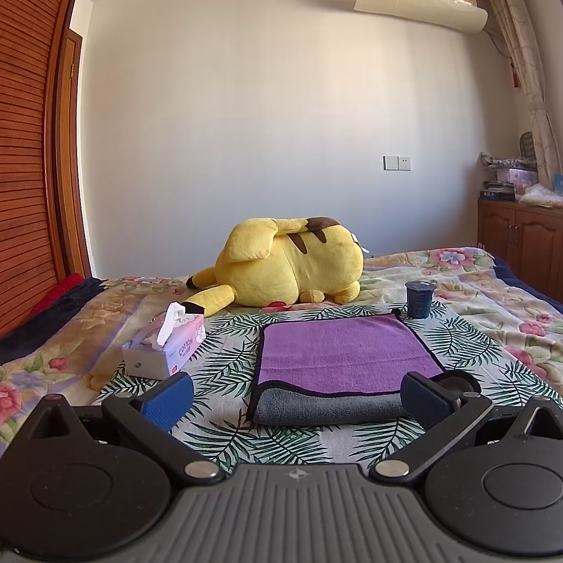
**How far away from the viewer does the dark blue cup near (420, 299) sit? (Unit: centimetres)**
63.9 cm.

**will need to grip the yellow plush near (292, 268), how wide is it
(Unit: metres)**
0.223 m.

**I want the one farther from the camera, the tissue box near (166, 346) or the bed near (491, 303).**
The bed.

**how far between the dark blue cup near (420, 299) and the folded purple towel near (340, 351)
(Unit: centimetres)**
22.8 cm.

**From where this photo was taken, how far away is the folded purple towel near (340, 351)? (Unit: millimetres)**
534 mm.

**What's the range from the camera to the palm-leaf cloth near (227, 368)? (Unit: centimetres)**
50.1 cm.

